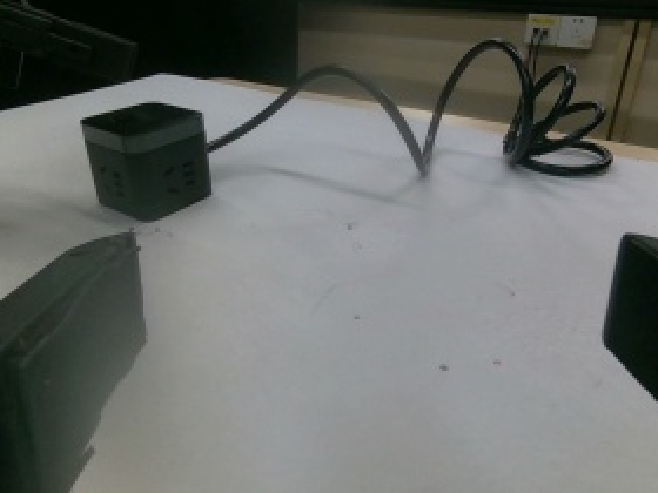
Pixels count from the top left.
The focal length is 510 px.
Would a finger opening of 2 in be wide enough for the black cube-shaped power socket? Nope
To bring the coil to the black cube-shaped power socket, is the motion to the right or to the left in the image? Left
